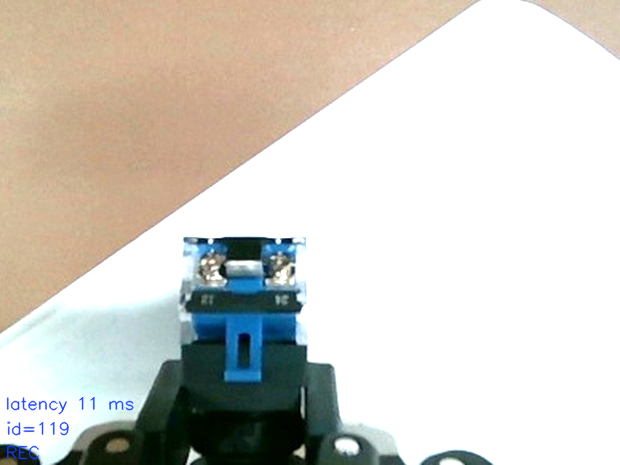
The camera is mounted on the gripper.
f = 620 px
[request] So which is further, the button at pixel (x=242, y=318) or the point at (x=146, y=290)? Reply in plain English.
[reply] Probably the point at (x=146, y=290).
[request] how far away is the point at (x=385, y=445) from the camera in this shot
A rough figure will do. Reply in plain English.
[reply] The camera is 14 cm from the point at (x=385, y=445).
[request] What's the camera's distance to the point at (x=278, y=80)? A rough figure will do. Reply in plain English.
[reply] Close to 38 cm.
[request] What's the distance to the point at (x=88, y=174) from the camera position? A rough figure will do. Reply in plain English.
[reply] 39 cm.
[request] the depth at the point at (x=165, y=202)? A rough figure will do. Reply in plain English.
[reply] Its depth is about 39 cm.
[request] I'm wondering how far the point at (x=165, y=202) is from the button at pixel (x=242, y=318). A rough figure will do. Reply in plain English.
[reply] Around 27 cm.
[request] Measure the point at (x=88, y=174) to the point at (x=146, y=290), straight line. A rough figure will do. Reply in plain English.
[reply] It comes to 24 cm.
